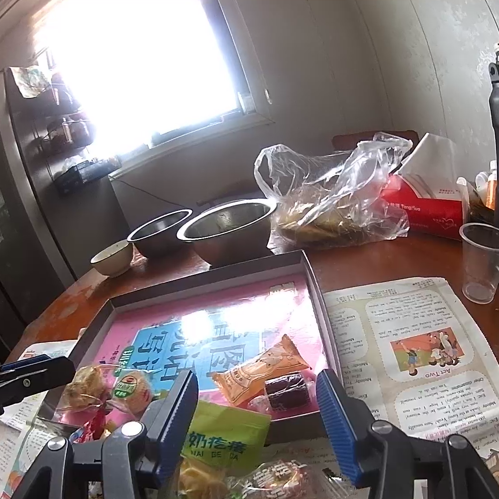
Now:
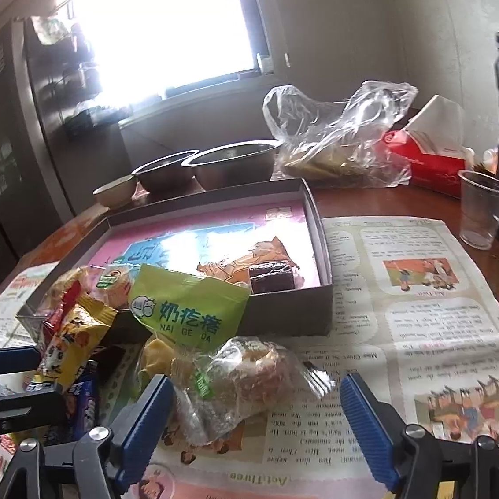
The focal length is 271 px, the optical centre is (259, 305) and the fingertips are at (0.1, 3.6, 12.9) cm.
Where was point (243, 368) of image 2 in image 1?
[274, 494]
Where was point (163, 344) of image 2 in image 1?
[197, 471]
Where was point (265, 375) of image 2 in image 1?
[292, 496]
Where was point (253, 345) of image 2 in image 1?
[279, 469]
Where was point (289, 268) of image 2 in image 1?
[303, 382]
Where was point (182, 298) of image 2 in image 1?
[208, 429]
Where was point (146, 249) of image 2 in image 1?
[155, 339]
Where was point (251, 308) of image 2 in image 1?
[272, 430]
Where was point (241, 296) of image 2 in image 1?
[262, 423]
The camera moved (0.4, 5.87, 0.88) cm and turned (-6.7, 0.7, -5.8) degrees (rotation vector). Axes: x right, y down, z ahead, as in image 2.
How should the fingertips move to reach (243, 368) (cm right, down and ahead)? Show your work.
Same point in image 1: (274, 494)
Lens distortion: too large to triangulate
Estimated depth ≈ 12.5 cm
Right of the camera = (x - centre x) × depth / focal length = (243 - 259) × 12.5 / 271 = -0.7 cm
Down from the camera = (y - centre y) × depth / focal length = (368 - 305) × 12.5 / 271 = 2.9 cm
Offset = (right, down, depth) - fingertips = (-0.7, 2.9, 12.5) - (0.1, 3.6, 12.9) = (-0.8, -0.7, -0.4) cm
Would closing now pinch that exact spot? yes
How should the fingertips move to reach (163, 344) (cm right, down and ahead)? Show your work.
Same point in image 1: (197, 471)
Lens distortion: too large to triangulate
Estimated depth ≈ 14.0 cm
Right of the camera ≈ -5.2 cm
Down from the camera ≈ 2.1 cm
Offset = (right, down, depth) - fingertips = (-5.2, 2.1, 14.0) - (0.1, 3.6, 12.9) = (-5.3, -1.5, 1.1) cm
Would closing now pinch that exact spot? no
